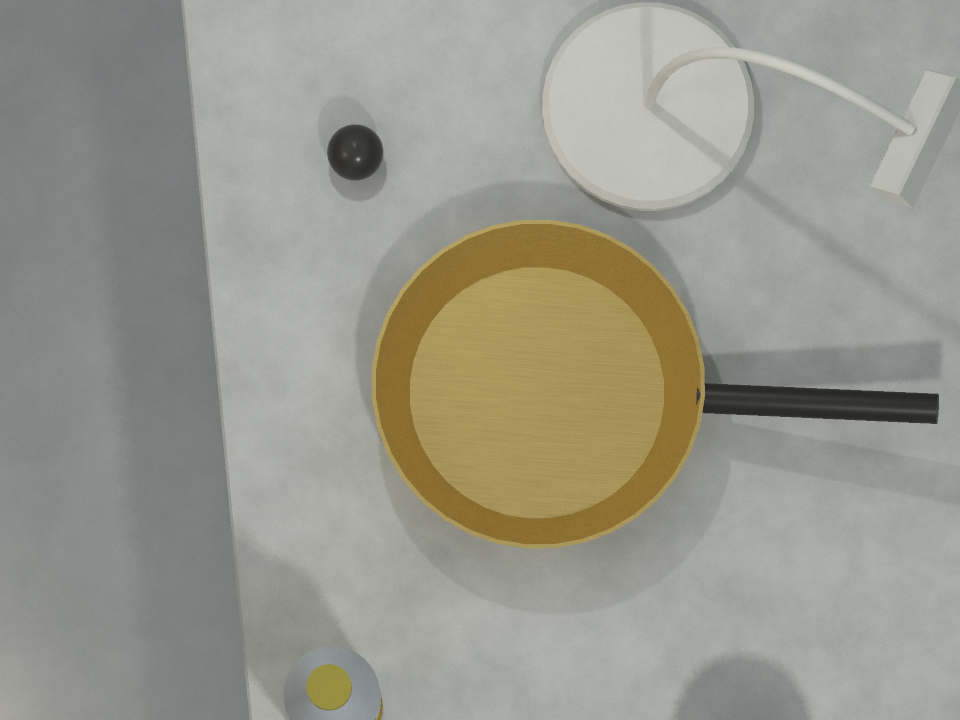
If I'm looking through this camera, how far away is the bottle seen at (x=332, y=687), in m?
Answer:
2.53 m
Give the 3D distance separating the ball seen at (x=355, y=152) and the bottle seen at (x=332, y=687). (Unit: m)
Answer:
0.43 m
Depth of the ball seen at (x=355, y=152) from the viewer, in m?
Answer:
2.76 m
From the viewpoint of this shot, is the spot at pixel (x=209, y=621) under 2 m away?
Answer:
no
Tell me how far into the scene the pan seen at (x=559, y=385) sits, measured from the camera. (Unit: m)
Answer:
2.77 m
